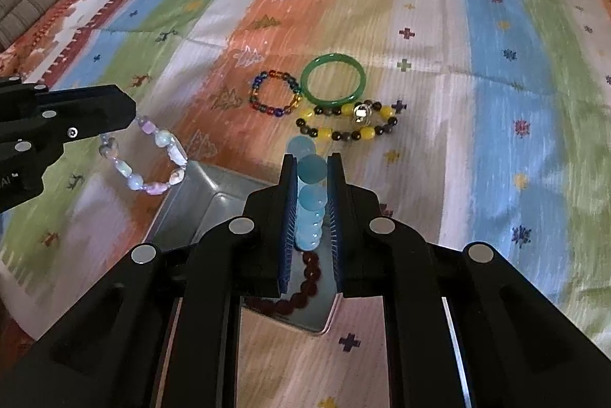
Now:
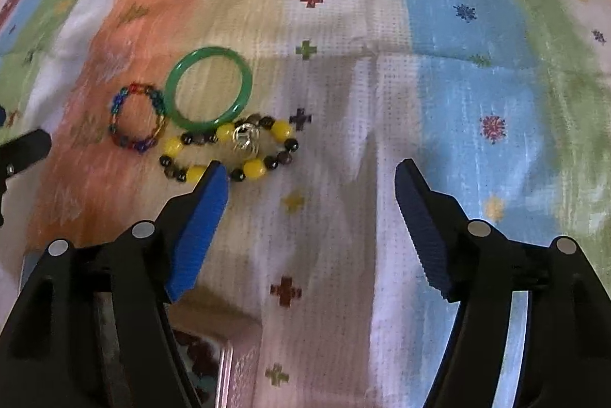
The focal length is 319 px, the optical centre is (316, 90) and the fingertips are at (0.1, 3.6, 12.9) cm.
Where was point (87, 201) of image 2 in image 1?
[224, 146]
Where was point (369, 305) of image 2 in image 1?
[437, 225]
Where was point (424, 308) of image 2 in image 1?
[472, 235]
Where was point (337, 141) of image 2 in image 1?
[422, 123]
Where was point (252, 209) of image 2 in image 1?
[363, 157]
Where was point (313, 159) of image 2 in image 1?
[406, 131]
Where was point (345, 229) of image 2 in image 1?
[425, 176]
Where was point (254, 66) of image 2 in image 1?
[367, 71]
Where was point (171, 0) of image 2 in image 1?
[298, 19]
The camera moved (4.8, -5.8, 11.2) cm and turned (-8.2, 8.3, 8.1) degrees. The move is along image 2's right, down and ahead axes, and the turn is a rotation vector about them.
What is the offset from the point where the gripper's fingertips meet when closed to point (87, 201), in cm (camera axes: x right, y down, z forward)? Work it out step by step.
In image 1: (224, 146)
Lens distortion: too large to triangulate
Estimated depth ≈ 19.1 cm
Right of the camera ≈ -18.1 cm
Down from the camera ≈ 8.8 cm
Offset = (right, down, depth) - fingertips = (-18.1, 8.8, 19.1) - (0.1, 3.6, 12.9) = (-18.2, 5.2, 6.2) cm
Is that point where the fingertips would close? no
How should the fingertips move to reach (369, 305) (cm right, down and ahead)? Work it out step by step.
In image 1: (437, 225)
Lens distortion: too large to triangulate
Estimated depth ≈ 15.0 cm
Right of the camera ≈ 3.0 cm
Down from the camera ≈ 12.3 cm
Offset = (right, down, depth) - fingertips = (3.0, 12.3, 15.0) - (0.1, 3.6, 12.9) = (2.9, 8.7, 2.1) cm
Is that point where the fingertips would close? no
